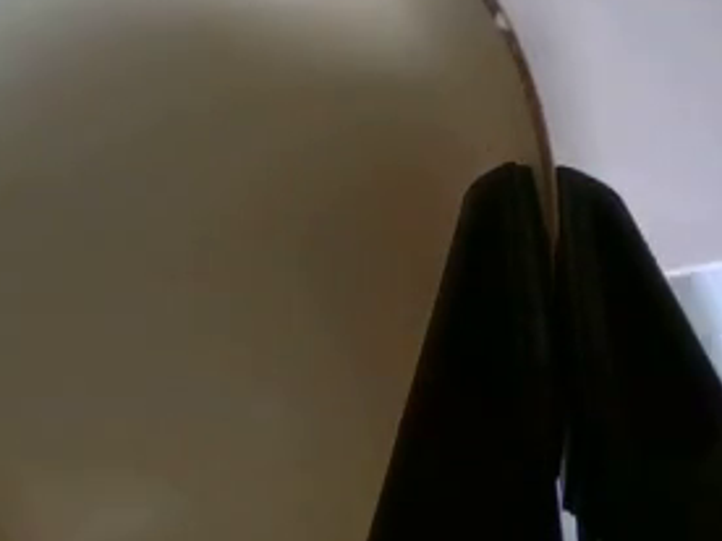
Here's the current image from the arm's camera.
**Give me the direct distance from point (668,71) to point (179,58). Report lengths in inches. Roughly is fine. Format: JSON**
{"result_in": 4}

**Point (647,173) is how far from the camera in inches? Roughly is fine. Format: JSON**
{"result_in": 6}

**Along the viewing direction, how far away is point (668,71) in inches? Roughly is fine. Format: JSON**
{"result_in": 6}

**Please verify whether the lens is less than 5 inches from point (676,181). Format: JSON**
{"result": false}

